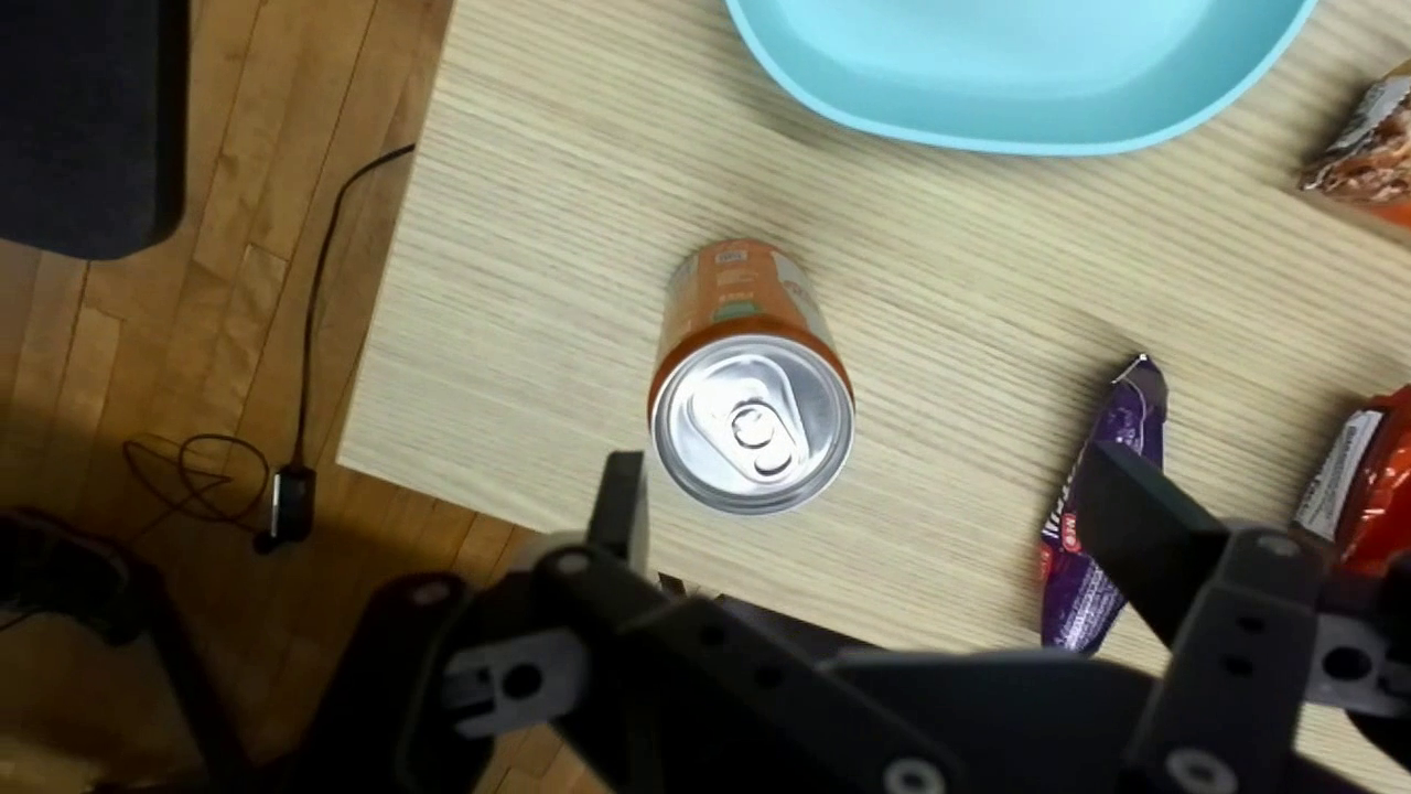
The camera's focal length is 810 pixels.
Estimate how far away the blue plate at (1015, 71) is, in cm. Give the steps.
Actual size ≈ 15.6 cm
Edge pixels: (771, 78), (1261, 78)
Apparent size = 1261 - 771 = 490 px
Distance = focal length · actual size / apparent size = 810 · 15.6 / 490 = 25.8 cm
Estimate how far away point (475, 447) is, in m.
0.333
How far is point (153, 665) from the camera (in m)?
1.309
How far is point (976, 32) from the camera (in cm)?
27.2
